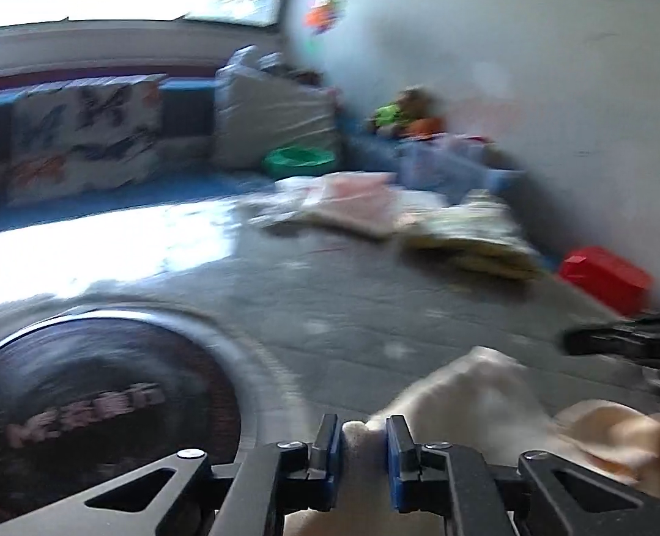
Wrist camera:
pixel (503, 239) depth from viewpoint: 59.1 centimetres
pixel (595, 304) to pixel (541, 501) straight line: 57.1 centimetres
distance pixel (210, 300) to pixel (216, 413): 14.0 centimetres
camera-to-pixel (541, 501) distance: 7.2 centimetres
